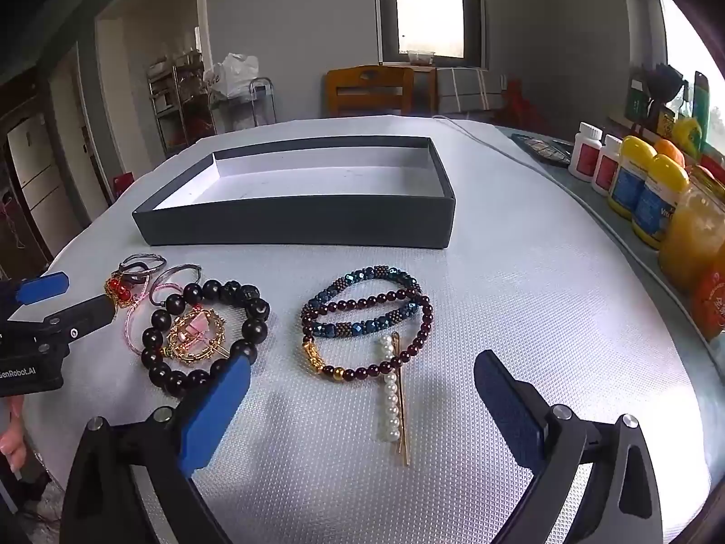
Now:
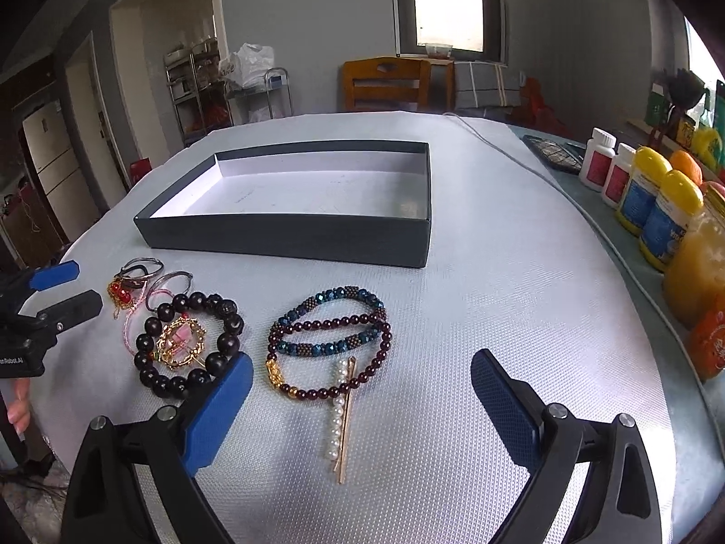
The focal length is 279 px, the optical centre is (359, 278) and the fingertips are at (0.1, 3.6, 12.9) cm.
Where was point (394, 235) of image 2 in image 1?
[419, 214]
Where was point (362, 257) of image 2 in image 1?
[385, 239]
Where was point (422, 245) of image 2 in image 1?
[447, 224]
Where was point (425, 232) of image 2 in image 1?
[450, 210]
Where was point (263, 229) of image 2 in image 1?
[280, 214]
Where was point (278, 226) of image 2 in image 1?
[298, 209]
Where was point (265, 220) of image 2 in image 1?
[284, 204]
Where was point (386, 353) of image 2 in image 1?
[430, 325]
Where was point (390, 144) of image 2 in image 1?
[393, 140]
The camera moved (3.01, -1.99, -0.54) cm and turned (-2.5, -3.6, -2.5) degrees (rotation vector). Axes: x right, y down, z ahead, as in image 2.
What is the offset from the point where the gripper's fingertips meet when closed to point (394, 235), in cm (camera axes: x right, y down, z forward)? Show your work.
Same point in image 1: (419, 214)
Lens distortion: small
With the camera's turn undone = (419, 214) rotated by (2.5, 3.6, 2.5) degrees = (441, 203)
Disparity in x = 441 - 394 = 47 px
Pixels from centre = 441 - 359 = 82 px
Depth = (focal length * move right - pixels from centre * move ahead) / disparity = (279 * 3.01 - 82 * (-0.54)) / 47 = (839.79 - (-44.28)) / 47 = 884.07 / 47 = 18.8 cm
Right of the camera = (x - centre x) * depth / focal length = (394 - 359) * 18.8 / 279 = 2.4 cm
Down from the camera = (y - centre y) * depth / focal length = (235 - 278) * 18.8 / 279 = -2.9 cm
Offset = (right, down, depth) - fingertips = (2.4, -2.9, 18.8) - (0.1, 3.6, 12.9) = (2.3, -6.5, 5.9) cm
Between the fingers? no
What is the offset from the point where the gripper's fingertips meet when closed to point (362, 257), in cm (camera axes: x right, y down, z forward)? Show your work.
Same point in image 1: (385, 239)
Lens distortion: small
With the camera's turn undone = (385, 239) rotated by (2.5, 3.6, 2.5) degrees = (405, 228)
Disparity in x = 405 - 362 = 43 px
Pixels from centre = 405 - 359 = 46 px
Depth = (focal length * move right - pixels from centre * move ahead) / disparity = (279 * 3.01 - 46 * (-0.54)) / 43 = (839.79 - (-24.84)) / 43 = 864.63 / 43 = 20.1 cm
Right of the camera = (x - centre x) * depth / focal length = (362 - 359) * 20.1 / 279 = 0.2 cm
Down from the camera = (y - centre y) * depth / focal length = (257 - 278) * 20.1 / 279 = -1.5 cm
Offset = (right, down, depth) - fingertips = (0.2, -1.5, 20.1) - (0.1, 3.6, 12.9) = (0.1, -5.1, 7.2) cm
Between the fingers? no
